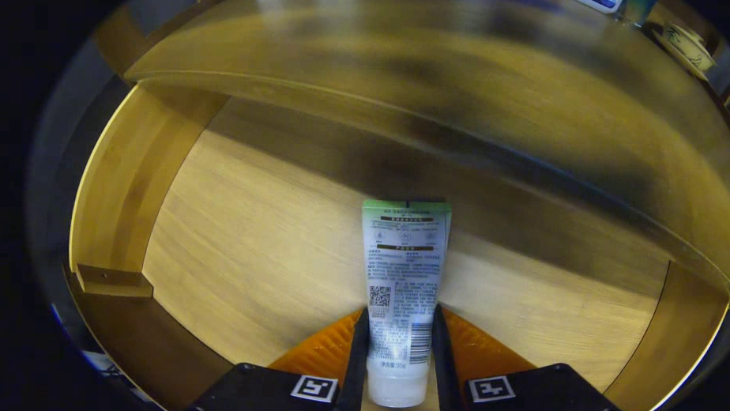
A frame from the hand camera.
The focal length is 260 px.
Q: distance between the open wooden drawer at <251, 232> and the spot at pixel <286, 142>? I get 0.086 meters.
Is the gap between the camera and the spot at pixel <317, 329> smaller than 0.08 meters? no
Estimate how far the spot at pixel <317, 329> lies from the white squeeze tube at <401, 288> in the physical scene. About 0.080 meters apart.
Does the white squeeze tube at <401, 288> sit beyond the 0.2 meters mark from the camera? no
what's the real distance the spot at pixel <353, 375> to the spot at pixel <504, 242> Straight line: 0.129 meters.
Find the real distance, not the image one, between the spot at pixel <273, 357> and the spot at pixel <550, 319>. roughly 0.204 meters
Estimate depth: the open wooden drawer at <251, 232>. 0.184 meters, roughly.
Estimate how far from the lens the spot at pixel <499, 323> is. 0.135 meters, roughly.
